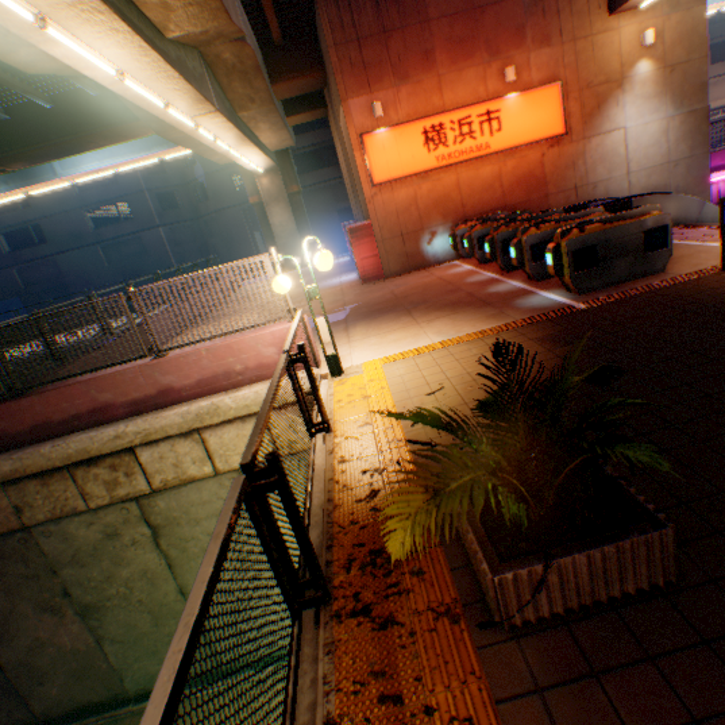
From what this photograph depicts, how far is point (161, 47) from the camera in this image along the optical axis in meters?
8.42

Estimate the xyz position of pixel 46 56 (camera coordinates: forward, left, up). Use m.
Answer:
(8.48, 6.21, 6.05)

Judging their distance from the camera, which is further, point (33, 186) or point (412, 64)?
point (33, 186)

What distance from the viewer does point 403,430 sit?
4.99 meters

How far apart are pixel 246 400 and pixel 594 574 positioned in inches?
243

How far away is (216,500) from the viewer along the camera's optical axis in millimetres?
8412

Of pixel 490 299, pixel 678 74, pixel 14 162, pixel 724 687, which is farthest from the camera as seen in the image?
pixel 14 162

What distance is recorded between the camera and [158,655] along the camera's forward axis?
9501mm

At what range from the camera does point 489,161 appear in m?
14.3

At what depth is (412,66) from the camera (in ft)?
43.6

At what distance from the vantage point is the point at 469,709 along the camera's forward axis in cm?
221

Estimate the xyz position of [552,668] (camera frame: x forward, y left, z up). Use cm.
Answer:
(228, -100, -159)

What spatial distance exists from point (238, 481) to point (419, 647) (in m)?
1.44

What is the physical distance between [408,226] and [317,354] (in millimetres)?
8522

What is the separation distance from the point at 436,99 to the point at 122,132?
40.6 feet

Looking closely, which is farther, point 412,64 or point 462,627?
point 412,64

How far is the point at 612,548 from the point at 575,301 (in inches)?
244

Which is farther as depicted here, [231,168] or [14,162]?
[231,168]

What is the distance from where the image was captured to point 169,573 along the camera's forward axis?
29.1ft

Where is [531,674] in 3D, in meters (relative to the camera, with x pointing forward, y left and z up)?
(2.29, -0.88, -1.62)

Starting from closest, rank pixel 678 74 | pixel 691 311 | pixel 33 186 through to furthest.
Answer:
pixel 691 311 < pixel 678 74 < pixel 33 186

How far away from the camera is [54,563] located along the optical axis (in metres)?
8.61

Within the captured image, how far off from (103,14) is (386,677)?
9.09 m
